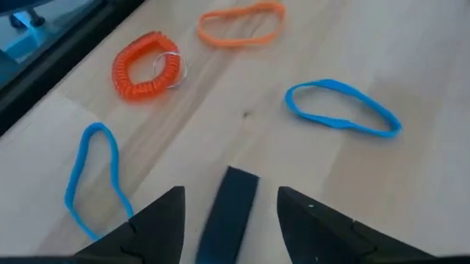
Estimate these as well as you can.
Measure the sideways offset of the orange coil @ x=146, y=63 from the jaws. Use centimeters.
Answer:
6 cm left
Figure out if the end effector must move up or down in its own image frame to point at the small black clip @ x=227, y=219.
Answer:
down
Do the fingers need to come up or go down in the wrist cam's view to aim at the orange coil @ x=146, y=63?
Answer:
up
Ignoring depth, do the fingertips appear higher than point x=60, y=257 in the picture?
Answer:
yes
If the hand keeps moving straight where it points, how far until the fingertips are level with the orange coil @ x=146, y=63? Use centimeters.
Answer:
about 11 cm
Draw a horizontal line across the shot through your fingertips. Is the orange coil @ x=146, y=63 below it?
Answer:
no
